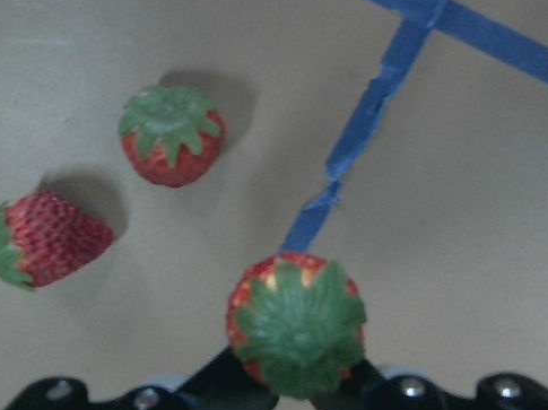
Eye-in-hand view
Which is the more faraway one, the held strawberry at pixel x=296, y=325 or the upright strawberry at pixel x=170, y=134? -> upright strawberry
